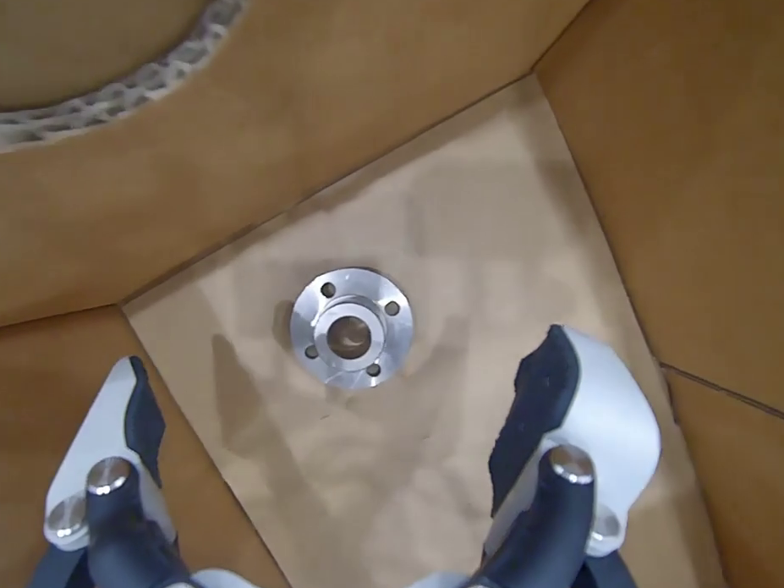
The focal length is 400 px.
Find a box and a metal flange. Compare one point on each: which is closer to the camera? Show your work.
Box: pixel (748, 161), depth ~ 9.9 cm
Metal flange: pixel (351, 338), depth ~ 18.4 cm
Compare the depths: 9.9 < 18.4
Closer: box
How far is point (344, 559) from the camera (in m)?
0.217
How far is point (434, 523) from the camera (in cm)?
20.8
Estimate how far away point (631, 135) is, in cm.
13.4
